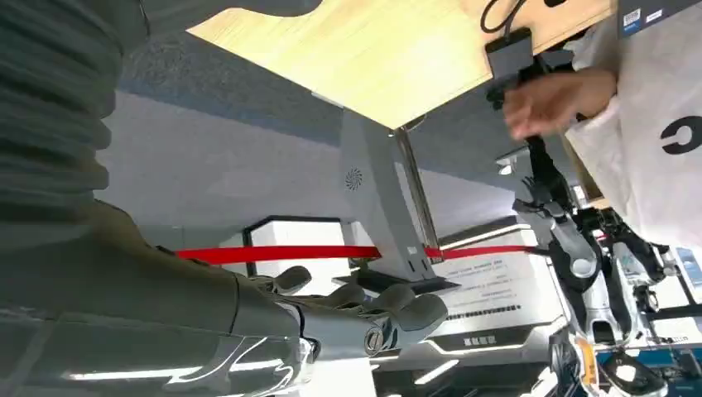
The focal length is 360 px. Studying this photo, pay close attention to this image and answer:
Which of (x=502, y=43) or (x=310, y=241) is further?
(x=310, y=241)

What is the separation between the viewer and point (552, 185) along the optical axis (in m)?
1.780

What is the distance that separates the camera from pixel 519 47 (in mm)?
431

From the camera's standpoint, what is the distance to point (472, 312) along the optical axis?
7.662 m

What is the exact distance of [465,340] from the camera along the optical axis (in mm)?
7733

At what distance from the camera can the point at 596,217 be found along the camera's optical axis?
1.798m

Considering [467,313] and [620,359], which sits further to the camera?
[467,313]

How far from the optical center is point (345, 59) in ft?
1.339

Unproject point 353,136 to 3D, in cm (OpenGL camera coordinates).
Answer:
(0.7, 28.4, -155.9)

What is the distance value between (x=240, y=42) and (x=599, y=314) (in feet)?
5.952

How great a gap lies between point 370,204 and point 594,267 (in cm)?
104.6

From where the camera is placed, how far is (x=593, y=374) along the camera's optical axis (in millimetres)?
1753

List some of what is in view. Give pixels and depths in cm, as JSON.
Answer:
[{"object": "grey stand", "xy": [376, 199], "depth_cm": 145.1}]

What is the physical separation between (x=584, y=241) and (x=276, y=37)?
172.8 cm

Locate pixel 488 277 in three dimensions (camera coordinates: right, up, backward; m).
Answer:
(2.851, -1.591, -7.459)

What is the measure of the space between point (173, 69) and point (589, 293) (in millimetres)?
1994

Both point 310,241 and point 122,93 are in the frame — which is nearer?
point 122,93

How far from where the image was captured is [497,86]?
2054 mm
